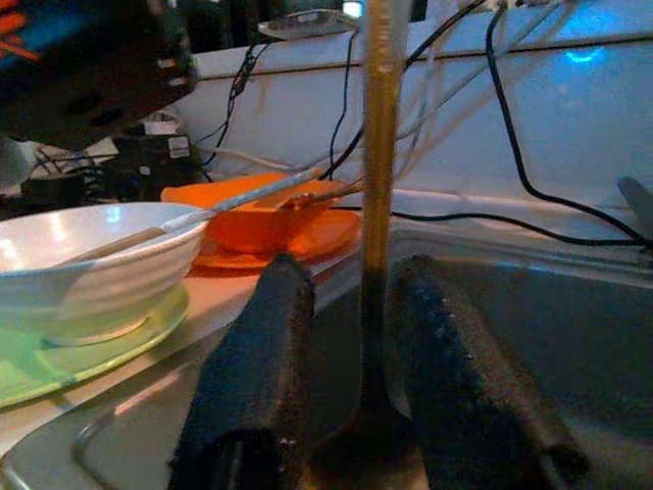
I wonder if the point at (520, 51) is further away from the camera than the point at (65, 314).
Options: No | Yes
-> Yes
Of the two, the point at (606, 37) and the point at (152, 239), which one is farther back?
Options: the point at (152, 239) | the point at (606, 37)
-> the point at (606, 37)
Camera distance of the point at (453, 78)?
Options: 27.8 centimeters | 74.5 centimeters | 45.5 centimeters
-> 45.5 centimeters
Is the point at (26, 261) farther from the camera than the point at (536, 253)?
Options: Yes | No
-> No
How far does the point at (152, 239) sit from the point at (606, 37)?
Options: 41.9 centimeters | 11.3 centimeters | 5.9 centimeters | 21.8 centimeters
-> 41.9 centimeters
